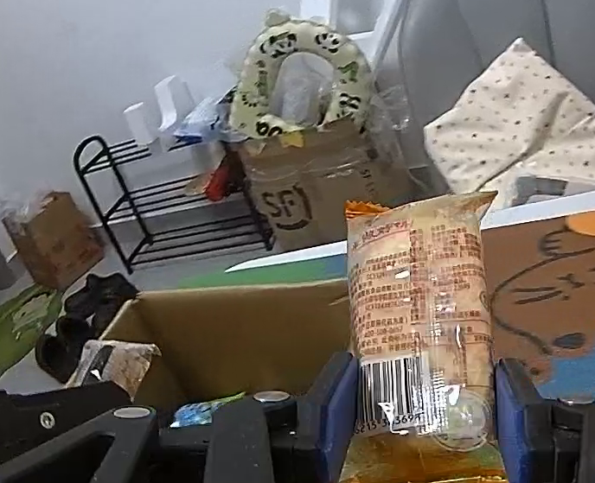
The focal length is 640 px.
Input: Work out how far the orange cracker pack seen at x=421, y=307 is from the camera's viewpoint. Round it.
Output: ~15 centimeters
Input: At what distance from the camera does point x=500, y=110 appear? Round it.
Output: ~92 centimeters
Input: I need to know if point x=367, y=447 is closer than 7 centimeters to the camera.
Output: Nope
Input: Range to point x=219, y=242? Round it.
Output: ~228 centimeters
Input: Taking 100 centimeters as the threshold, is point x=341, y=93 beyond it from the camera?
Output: Yep
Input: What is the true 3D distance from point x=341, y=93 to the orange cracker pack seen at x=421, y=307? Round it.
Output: ~153 centimeters
